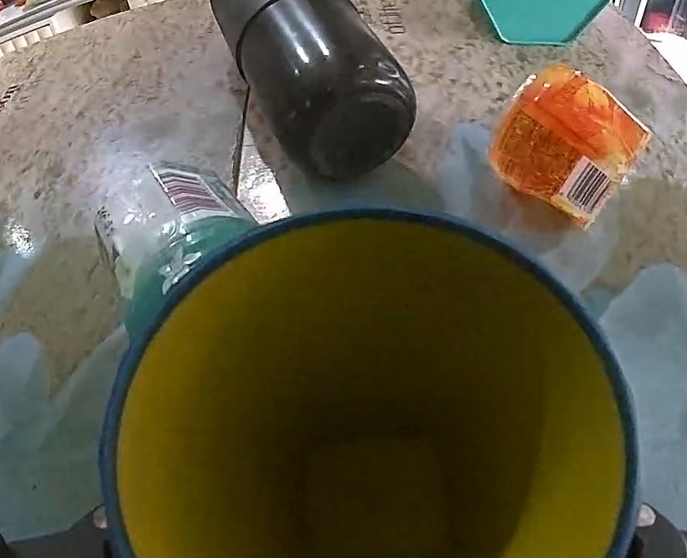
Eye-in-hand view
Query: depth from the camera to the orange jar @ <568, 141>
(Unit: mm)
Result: 175 millimeters.
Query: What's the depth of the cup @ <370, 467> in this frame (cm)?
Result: 15.7 centimeters.
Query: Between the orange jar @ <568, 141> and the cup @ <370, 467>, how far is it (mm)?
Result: 146 millimeters.
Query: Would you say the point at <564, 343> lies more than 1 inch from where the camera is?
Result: Yes.
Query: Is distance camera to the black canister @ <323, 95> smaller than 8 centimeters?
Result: No.
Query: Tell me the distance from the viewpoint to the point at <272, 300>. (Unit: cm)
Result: 8.7 centimeters.
